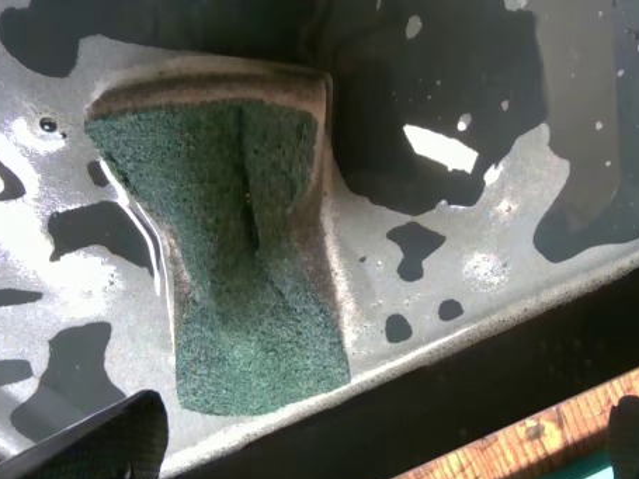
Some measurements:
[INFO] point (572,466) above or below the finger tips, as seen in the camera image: Below.
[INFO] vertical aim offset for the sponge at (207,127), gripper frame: Up by 5 centimetres.
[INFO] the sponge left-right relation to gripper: Left.
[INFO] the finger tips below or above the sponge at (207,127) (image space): Below.
